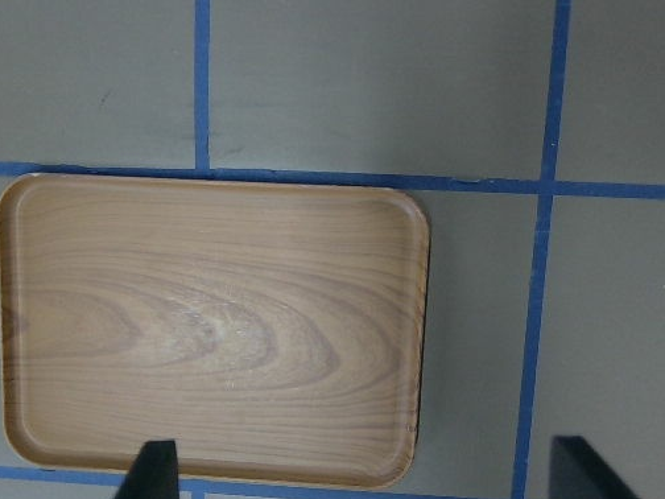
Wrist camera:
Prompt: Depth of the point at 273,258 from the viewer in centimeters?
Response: 44.6 cm

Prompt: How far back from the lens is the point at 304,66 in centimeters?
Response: 42.6 cm

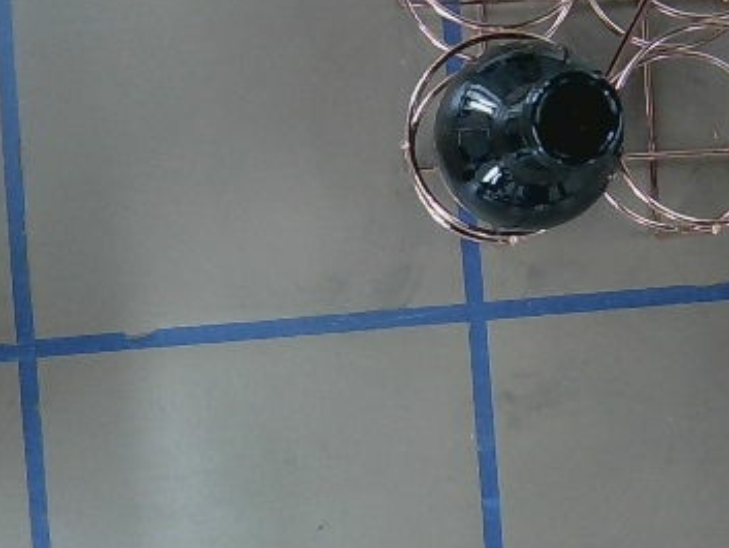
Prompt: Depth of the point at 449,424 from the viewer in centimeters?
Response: 51.8 cm

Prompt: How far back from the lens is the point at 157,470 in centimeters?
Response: 52.8 cm

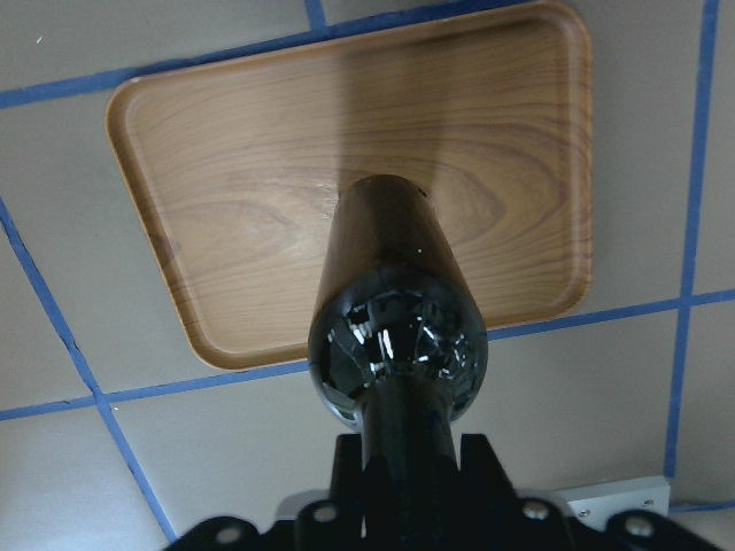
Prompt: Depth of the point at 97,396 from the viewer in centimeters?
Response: 44.5 cm

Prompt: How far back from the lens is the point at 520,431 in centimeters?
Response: 47.7 cm

